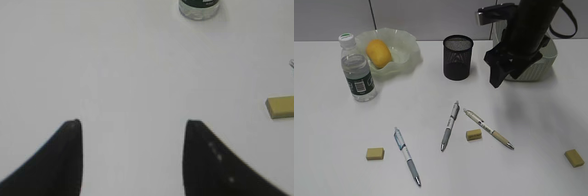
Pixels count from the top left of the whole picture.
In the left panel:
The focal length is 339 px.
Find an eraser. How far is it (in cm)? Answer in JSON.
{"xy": [283, 106], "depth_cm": 38.2}
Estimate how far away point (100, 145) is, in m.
0.373
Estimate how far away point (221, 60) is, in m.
0.442
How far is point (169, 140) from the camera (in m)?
0.374
